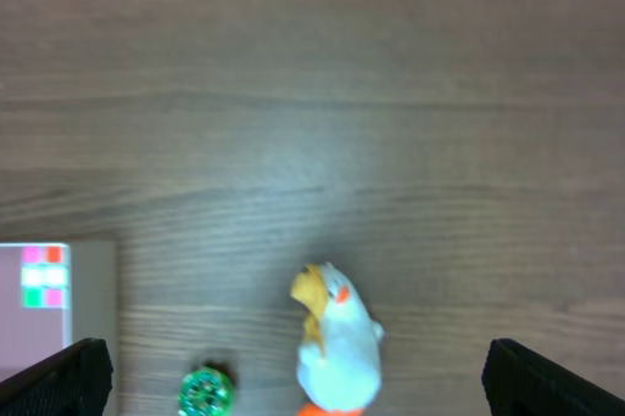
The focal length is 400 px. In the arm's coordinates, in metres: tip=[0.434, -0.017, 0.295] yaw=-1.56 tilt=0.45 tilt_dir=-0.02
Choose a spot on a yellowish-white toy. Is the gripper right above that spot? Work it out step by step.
Yellowish-white toy: at (339, 364)
Going straight down, the gripper lands at: (287, 258)
Offset right in the picture ≈ 0.043 m
Offset up in the picture ≈ -0.082 m
Picture right, in the arm's axes = (cos(yaw), sin(yaw)) = (cos(-1.56), sin(-1.56)) = (0.011, -1.000)
Picture up, in the arm's axes = (-sin(yaw), cos(yaw)) = (1.000, 0.011)
Move = offset right × picture right + offset up × picture up = 0.043 × (0.011, -1.000) + (-0.082) × (1.000, 0.011) = (-0.082, -0.044) m
New position = tip + move = (0.434, -0.017) + (-0.082, -0.044) = (0.352, -0.061) m
Length of the move = √((-0.082)² + (-0.044)²) = 0.093 m
Lined up (within 0.02 m)? 0.093 ≥ 0.02, so no
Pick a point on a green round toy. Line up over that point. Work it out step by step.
Green round toy: at (206, 395)
Going straight down, the gripper lands at: (287, 258)
Offset right in the picture ≈ -0.074 m
Offset up in the picture ≈ -0.125 m
Picture right, in the arm's axes = (cos(yaw), sin(yaw)) = (cos(-1.56), sin(-1.56)) = (0.011, -1.000)
Picture up, in the arm's axes = (-sin(yaw), cos(yaw)) = (1.000, 0.011)
Move = offset right × picture right + offset up × picture up = -0.074 × (0.011, -1.000) + (-0.125) × (1.000, 0.011) = (-0.126, 0.073) m
New position = tip + move = (0.434, -0.017) + (-0.126, 0.073) = (0.308, 0.056) m
Length of the move = √((-0.126)² + 0.073²) = 0.146 m
Lined up before the move (within 0.02 m)? 0.146 ≥ 0.02, so no
